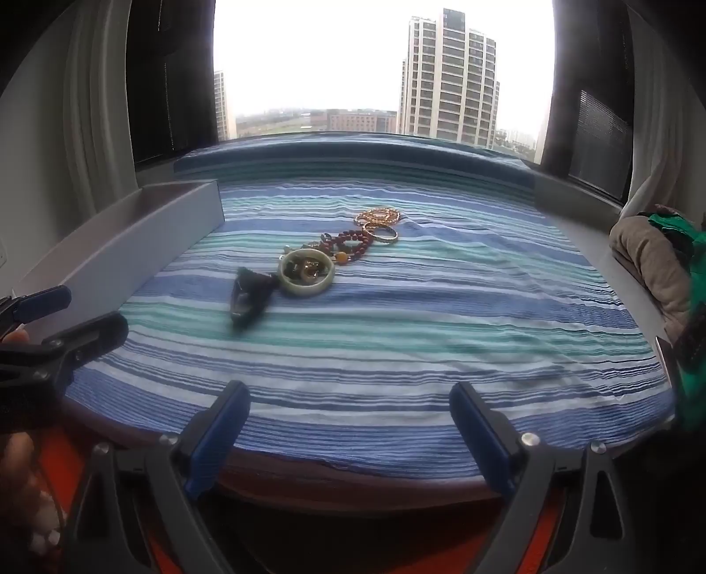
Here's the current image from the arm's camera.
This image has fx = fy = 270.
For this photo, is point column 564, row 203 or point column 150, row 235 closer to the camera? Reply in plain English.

Point column 150, row 235 is closest.

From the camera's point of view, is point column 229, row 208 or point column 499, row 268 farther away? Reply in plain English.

The farther one is point column 229, row 208.

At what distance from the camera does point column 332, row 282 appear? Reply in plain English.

368 mm.

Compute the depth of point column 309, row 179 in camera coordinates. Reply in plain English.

That's 735 mm.

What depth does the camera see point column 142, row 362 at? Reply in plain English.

About 254 mm.

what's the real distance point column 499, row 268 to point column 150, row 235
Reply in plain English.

About 593 mm, straight-line.

